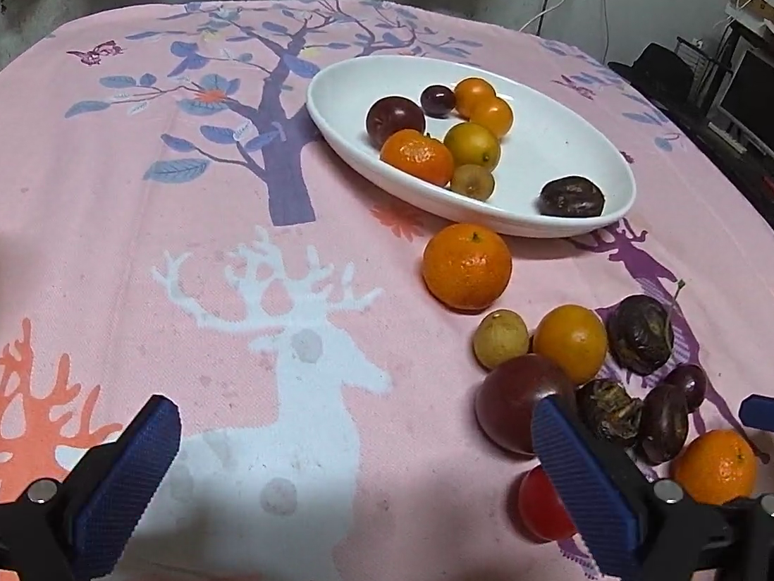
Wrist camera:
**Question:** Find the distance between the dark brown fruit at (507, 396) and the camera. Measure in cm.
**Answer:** The dark brown fruit at (507, 396) sits about 14.7 centimetres away.

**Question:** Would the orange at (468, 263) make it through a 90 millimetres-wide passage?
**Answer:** yes

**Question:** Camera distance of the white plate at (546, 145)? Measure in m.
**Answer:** That's 0.347 metres.

